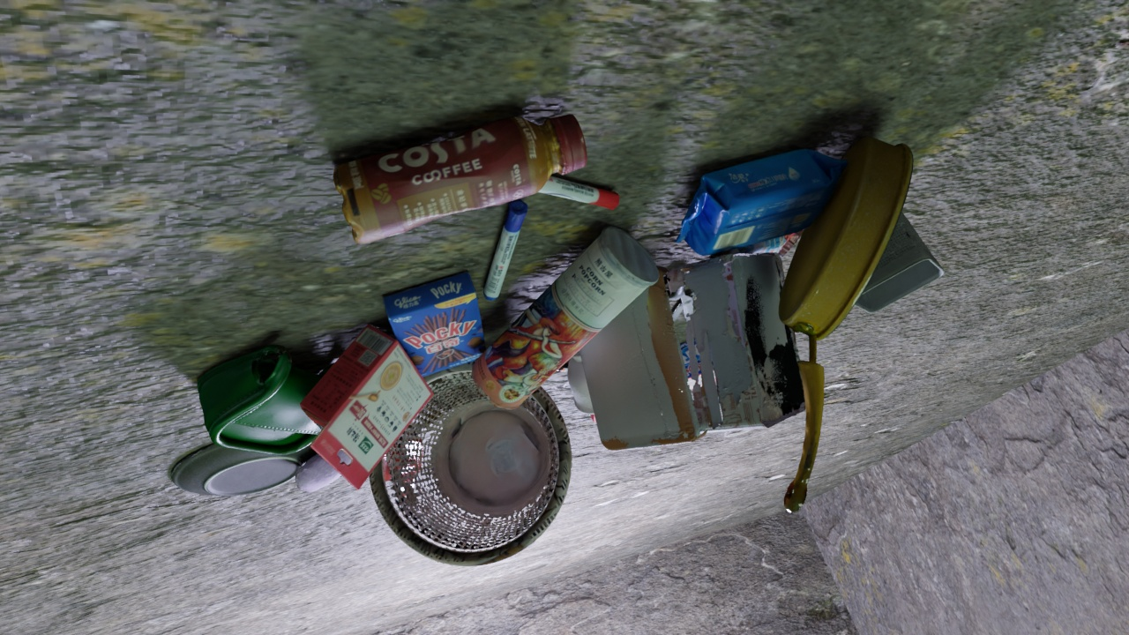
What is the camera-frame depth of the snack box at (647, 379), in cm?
114.0
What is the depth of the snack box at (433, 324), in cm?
81.6
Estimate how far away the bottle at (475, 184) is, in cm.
57.7
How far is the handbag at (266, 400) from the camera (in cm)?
79.3
